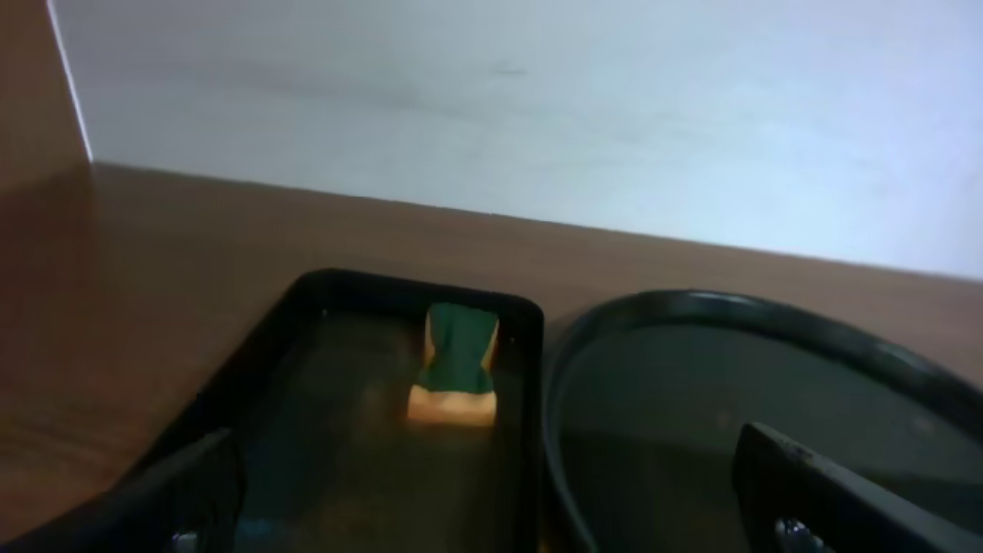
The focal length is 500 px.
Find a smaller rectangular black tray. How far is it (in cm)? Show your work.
Pixel: (370, 483)
Edge pixels: (188, 407), (538, 415)
Span in pixels = sqrt((538 - 188)**2 + (415 - 407)**2) = 350 px
Physical span ~ 20.2 cm
Depth = focal length * physical span / span in pixels = 500 * 20.2 / 350 = 28.9 cm
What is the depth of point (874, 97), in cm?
53.4
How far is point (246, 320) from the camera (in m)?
0.389
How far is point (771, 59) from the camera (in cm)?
52.5
